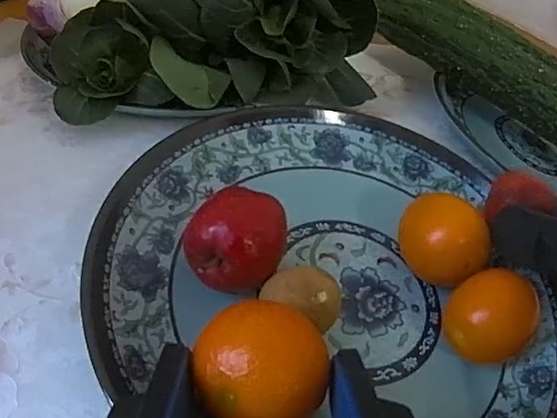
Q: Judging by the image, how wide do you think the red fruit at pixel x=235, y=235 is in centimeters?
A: about 2.9 centimeters
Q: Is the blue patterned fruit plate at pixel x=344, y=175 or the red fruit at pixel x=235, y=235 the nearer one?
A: the red fruit
